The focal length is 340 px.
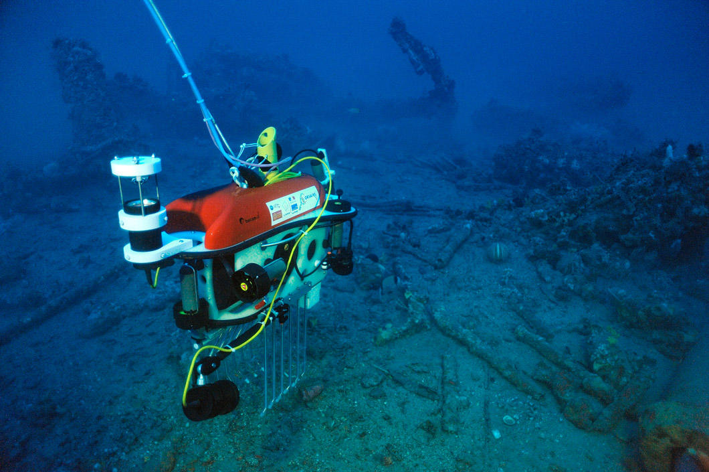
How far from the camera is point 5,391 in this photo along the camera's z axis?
4.16 m

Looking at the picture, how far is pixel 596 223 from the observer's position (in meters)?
7.17

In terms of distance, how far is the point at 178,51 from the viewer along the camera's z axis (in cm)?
240

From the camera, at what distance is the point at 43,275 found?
23.7 feet

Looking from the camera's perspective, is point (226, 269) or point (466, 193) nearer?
point (226, 269)

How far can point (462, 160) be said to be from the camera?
17.4m

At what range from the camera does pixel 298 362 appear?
3844mm

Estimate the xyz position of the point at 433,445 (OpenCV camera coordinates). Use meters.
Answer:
(0.79, 2.08, 3.41)

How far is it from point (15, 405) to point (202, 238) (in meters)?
3.74

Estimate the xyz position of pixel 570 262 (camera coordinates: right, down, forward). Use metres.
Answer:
(4.05, 0.50, 6.44)

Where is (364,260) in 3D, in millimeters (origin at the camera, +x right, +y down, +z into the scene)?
(210, 488, 6938)

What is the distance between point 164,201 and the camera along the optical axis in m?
11.2

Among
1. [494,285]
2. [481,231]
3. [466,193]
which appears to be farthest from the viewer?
[466,193]

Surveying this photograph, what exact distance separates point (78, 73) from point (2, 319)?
15116mm

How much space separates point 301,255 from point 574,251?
6.02 m

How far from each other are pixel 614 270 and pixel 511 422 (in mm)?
4311

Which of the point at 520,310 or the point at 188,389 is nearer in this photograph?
the point at 188,389

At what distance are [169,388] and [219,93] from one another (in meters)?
21.7

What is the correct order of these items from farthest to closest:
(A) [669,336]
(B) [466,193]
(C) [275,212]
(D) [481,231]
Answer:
(B) [466,193] → (D) [481,231] → (A) [669,336] → (C) [275,212]

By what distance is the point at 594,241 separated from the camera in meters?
7.12

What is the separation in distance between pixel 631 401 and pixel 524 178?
1170cm

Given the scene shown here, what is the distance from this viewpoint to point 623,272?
6301mm

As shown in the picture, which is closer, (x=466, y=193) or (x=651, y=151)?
(x=651, y=151)
